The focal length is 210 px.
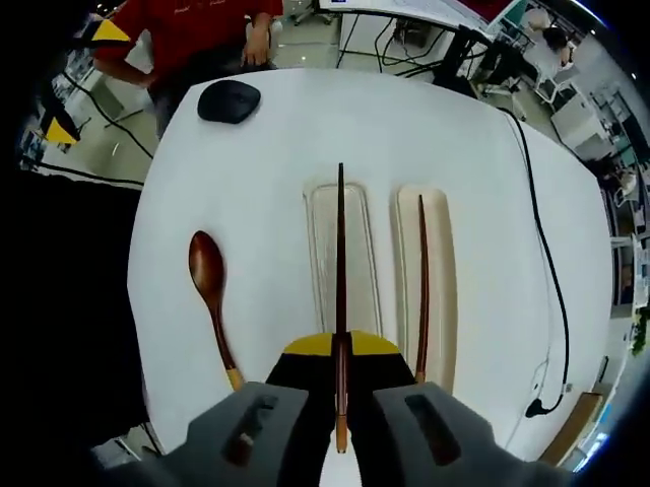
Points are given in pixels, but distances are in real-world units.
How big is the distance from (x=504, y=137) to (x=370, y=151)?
25.3cm

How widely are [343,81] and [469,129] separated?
7.56 inches

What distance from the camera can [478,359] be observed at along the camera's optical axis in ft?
0.564

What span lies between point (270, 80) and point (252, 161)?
0.486 ft

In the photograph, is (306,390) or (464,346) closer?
(306,390)

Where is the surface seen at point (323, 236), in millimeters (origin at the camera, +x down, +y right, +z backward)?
(0, -12, -192)

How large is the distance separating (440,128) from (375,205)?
0.503ft

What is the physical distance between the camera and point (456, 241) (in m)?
0.199

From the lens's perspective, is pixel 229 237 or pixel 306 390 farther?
pixel 229 237

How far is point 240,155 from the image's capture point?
8.18 inches

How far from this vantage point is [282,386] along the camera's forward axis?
6.2 cm

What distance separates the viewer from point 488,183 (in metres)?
0.219

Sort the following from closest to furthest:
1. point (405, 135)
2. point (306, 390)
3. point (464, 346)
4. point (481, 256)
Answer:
point (306, 390) < point (464, 346) < point (481, 256) < point (405, 135)

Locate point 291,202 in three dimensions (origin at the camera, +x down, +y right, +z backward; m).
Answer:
(-0.033, -0.042, -0.199)

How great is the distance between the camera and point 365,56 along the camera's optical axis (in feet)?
4.349

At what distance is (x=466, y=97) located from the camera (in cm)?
25.6

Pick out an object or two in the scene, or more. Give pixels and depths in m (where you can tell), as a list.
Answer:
- white desk [437, 132]: 0.230 m
- dark chopstick [340, 264]

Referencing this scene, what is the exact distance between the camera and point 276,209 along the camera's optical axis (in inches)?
7.73
